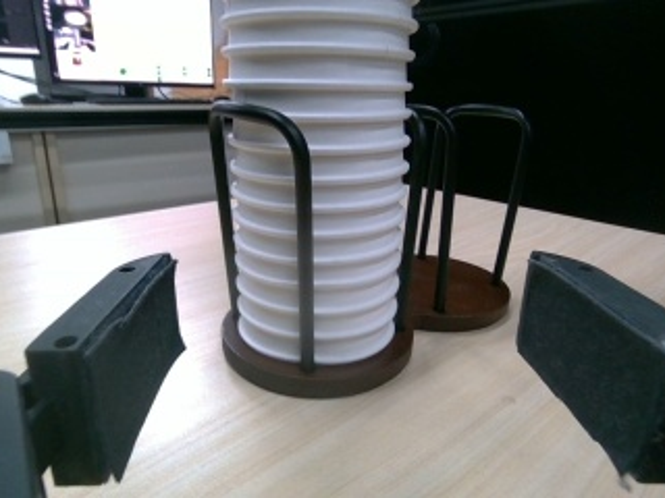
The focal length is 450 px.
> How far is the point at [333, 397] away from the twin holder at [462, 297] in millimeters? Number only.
130
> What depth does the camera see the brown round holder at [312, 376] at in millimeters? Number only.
211
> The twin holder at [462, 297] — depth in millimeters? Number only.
305
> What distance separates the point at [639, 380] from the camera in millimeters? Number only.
70
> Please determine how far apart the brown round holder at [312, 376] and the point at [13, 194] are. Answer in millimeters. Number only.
1369
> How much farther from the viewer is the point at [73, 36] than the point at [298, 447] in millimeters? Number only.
1296
